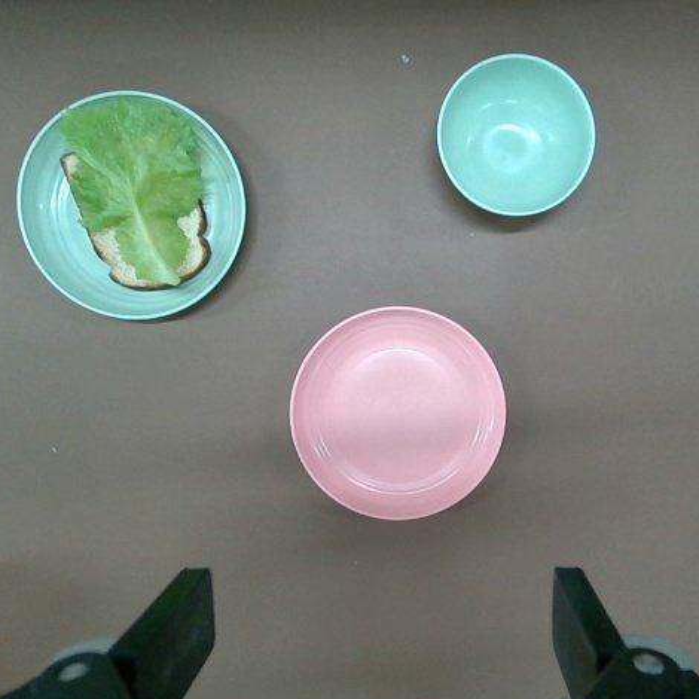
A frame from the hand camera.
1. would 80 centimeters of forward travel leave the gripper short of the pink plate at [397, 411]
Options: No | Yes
No
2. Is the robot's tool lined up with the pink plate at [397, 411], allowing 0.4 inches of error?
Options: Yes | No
No
